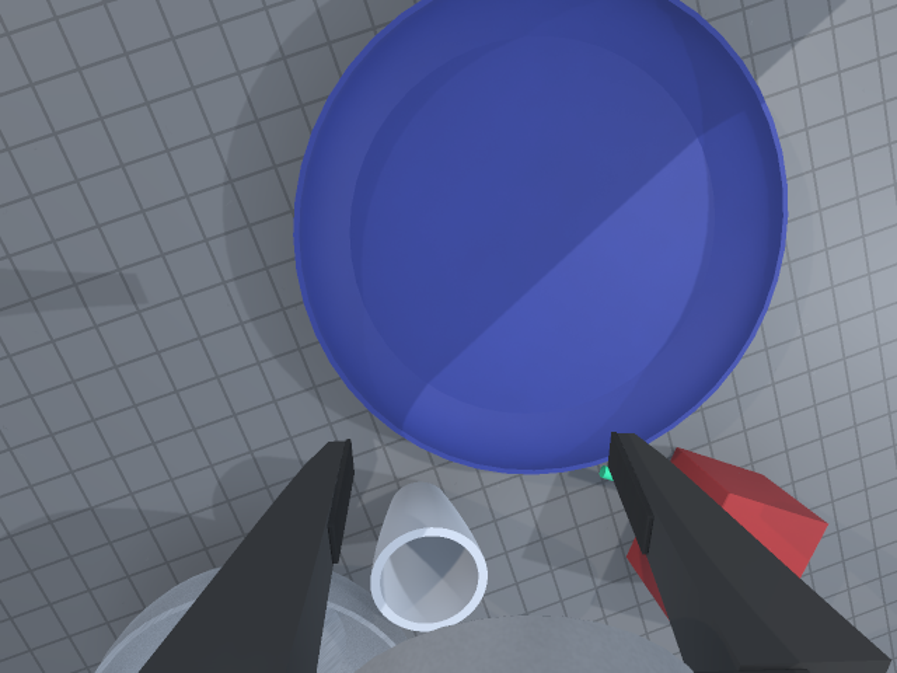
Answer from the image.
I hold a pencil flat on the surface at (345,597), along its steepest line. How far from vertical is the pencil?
About 3°
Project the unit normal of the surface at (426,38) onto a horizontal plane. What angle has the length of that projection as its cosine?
About 49°
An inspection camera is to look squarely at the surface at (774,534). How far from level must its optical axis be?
About 90°
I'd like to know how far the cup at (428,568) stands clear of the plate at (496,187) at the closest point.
About 0.8 inches
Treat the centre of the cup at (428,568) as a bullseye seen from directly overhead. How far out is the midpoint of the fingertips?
About 3.4 inches
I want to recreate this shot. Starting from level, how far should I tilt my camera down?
About 75°
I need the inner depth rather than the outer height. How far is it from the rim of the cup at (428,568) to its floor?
About 2.2 inches
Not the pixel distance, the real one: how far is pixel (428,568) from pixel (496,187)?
About 7.0 inches
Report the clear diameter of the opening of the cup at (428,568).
About 1.6 inches
